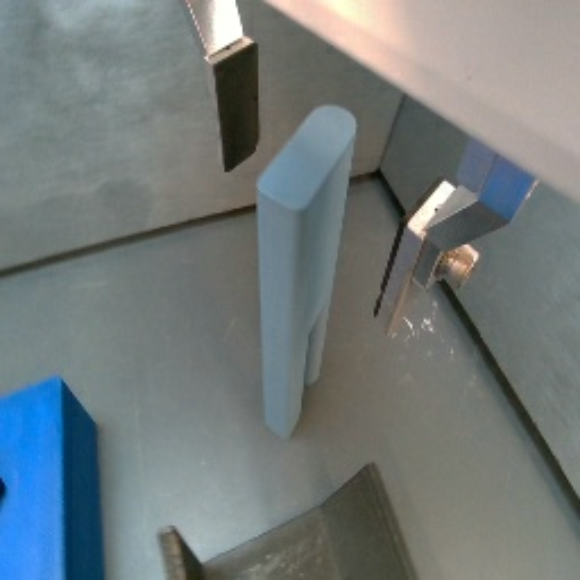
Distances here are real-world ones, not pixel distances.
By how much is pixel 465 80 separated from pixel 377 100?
12.36 inches

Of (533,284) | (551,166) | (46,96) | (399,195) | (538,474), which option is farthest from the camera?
(399,195)

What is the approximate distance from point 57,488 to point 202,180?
21.2cm

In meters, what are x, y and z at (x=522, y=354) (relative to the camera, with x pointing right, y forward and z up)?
(0.165, 0.243, -0.032)

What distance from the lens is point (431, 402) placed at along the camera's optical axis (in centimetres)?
25.0

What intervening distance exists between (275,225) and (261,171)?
0.706 ft

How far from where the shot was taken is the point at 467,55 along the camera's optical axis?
6.2 centimetres

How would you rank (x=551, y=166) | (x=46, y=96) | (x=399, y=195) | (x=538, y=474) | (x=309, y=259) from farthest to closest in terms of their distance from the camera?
(x=399, y=195) > (x=46, y=96) > (x=538, y=474) > (x=309, y=259) > (x=551, y=166)

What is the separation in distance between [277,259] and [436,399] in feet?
0.56

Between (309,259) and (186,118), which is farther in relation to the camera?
(186,118)

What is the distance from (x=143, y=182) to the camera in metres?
0.31

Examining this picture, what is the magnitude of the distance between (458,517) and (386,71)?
0.21 meters

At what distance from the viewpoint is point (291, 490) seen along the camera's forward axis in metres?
0.22

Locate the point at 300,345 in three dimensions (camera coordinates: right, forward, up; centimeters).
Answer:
(0.8, 17.7, -2.0)

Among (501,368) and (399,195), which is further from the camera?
(399,195)

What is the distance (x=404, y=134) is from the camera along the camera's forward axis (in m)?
0.35

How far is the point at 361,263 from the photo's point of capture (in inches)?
12.20

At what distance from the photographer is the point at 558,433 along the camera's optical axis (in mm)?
222

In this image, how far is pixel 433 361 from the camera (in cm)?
26.5

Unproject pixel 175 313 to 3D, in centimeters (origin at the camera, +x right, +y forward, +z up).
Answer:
(-8.5, 28.2, -1.3)

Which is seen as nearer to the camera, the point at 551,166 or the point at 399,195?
the point at 551,166

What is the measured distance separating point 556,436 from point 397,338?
107 millimetres

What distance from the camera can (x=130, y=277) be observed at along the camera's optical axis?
0.979 ft
